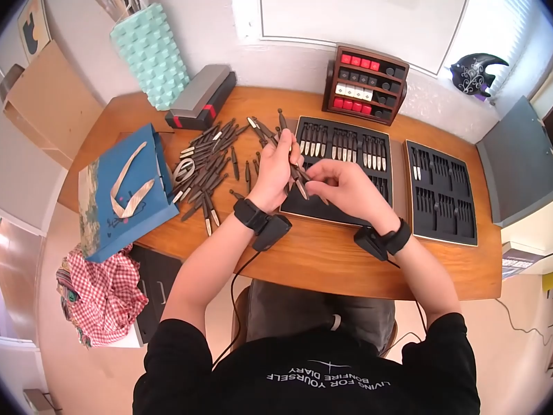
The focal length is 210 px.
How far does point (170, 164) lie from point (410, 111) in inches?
26.34

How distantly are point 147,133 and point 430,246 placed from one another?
0.697 meters

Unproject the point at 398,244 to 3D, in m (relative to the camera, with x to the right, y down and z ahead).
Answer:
(0.176, 0.054, 0.269)

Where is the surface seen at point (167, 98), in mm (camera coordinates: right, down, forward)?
(-311, -308, 487)

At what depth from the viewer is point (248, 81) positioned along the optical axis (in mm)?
555

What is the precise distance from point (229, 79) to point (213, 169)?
0.924ft

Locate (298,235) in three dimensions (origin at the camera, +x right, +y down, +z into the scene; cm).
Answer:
(4.2, 5.3, 39.5)

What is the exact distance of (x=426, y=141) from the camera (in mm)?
452

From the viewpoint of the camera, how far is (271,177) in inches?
12.79

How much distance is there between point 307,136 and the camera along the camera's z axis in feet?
1.479

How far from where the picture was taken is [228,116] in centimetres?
50.3

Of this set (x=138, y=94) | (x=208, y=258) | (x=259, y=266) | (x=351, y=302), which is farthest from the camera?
(x=138, y=94)

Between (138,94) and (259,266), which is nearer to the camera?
(259,266)

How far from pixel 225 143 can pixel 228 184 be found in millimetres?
108

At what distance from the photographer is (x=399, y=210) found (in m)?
0.387

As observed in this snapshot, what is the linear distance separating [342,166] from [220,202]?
0.249 meters

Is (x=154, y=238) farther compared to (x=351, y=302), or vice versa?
(x=351, y=302)

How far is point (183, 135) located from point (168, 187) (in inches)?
5.70

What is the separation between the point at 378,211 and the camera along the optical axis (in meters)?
0.283

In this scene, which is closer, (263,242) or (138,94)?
(263,242)

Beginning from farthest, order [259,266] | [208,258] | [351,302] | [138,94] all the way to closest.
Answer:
1. [138,94]
2. [351,302]
3. [259,266]
4. [208,258]

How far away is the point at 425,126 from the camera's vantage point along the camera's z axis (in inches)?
18.87

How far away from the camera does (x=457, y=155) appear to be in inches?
16.97
